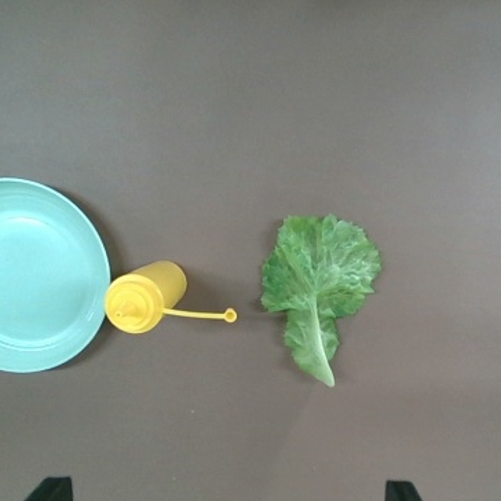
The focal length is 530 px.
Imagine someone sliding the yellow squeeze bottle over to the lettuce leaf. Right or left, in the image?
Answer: right
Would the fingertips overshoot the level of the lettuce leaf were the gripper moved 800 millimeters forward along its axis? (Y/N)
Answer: Y
